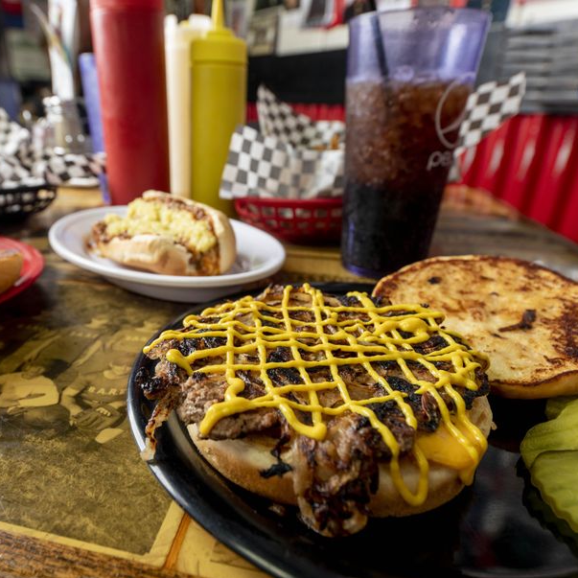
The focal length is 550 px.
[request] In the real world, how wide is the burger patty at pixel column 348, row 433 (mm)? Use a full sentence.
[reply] To fit around the burger patty at pixel column 348, row 433, the fingers should spread 108 mm.
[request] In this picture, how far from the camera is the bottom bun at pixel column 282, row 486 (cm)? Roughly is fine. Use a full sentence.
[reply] Measured from the camera, the bottom bun at pixel column 282, row 486 is 19 cm away.
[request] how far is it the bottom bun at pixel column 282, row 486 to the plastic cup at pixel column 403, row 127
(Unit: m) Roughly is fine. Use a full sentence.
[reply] The distance from the bottom bun at pixel column 282, row 486 to the plastic cup at pixel column 403, row 127 is 0.25 m.
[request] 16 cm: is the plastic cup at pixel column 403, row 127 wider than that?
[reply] No
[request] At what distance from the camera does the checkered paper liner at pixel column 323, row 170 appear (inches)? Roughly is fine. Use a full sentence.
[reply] The checkered paper liner at pixel column 323, row 170 lies at roughly 19 in from the camera.
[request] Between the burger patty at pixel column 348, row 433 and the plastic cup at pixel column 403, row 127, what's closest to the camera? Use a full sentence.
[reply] Between the plastic cup at pixel column 403, row 127 and the burger patty at pixel column 348, row 433, the nearer to the camera turns out to be the burger patty.
